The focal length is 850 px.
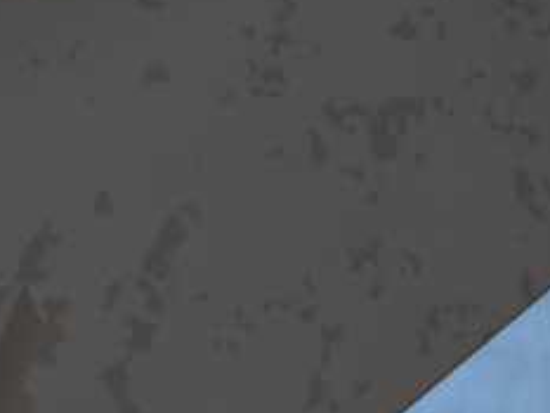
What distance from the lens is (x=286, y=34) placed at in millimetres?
255

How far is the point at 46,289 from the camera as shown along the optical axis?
8.91 inches

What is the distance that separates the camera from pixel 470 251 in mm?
267

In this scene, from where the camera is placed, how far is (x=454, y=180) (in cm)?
26.8

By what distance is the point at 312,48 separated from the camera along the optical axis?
0.845ft
